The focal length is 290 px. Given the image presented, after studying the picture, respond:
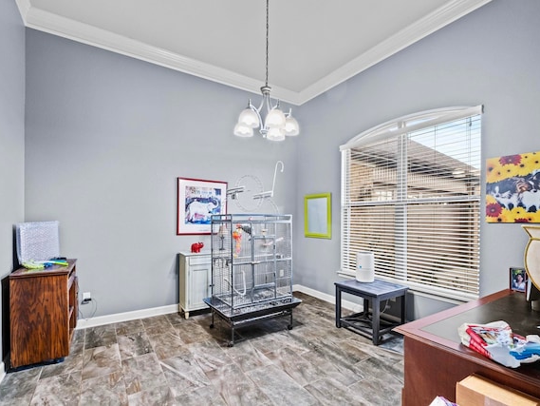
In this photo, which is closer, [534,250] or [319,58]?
[534,250]

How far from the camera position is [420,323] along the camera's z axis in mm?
1513

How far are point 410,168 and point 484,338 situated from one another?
2.55 meters

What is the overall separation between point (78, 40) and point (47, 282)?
273cm

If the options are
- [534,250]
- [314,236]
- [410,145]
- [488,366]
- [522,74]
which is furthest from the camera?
[314,236]

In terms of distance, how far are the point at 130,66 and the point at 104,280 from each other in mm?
2681

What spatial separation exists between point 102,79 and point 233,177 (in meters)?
2.08

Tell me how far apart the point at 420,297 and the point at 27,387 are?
12.1 ft

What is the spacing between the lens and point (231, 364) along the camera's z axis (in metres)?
2.62

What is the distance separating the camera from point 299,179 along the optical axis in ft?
16.9

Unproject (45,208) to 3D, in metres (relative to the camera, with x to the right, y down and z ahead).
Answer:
(-2.47, 0.06, 3.23)

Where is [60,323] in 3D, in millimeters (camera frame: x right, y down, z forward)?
(-1829, 1052, 2569)

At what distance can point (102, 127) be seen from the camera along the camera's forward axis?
140 inches

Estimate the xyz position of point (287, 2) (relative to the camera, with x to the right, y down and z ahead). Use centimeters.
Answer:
(17, -202, 296)

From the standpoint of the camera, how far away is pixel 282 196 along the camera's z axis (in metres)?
5.06

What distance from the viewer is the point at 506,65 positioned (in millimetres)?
2620

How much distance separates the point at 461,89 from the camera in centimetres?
293

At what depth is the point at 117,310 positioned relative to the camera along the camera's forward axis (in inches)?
141

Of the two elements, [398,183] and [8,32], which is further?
[398,183]

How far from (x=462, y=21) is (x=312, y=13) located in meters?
1.50

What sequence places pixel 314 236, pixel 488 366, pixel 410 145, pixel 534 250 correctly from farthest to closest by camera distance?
pixel 314 236, pixel 410 145, pixel 534 250, pixel 488 366

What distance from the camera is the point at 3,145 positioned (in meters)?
2.51

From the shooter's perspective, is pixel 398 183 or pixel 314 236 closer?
pixel 398 183
